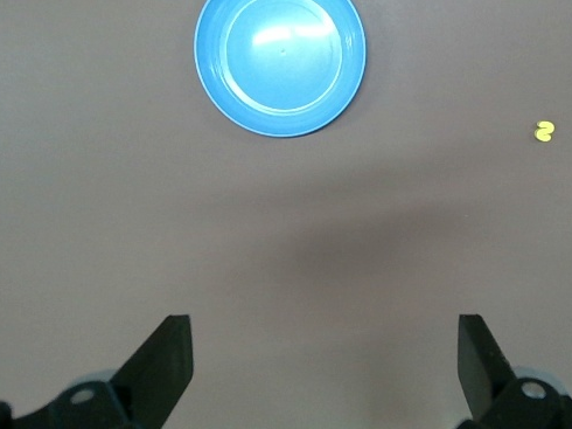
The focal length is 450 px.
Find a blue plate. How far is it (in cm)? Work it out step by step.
Location: (279, 48)
Endpoints: (194, 49), (364, 49)
Size in pixels = 364 - 194 = 170 px
Real size ≈ 19.5 cm
Depth = focal length * real size / size in pixels = 450 * 19.5 / 170 = 51.6 cm
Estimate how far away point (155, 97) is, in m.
0.546
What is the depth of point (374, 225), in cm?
57.8
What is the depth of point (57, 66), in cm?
53.7
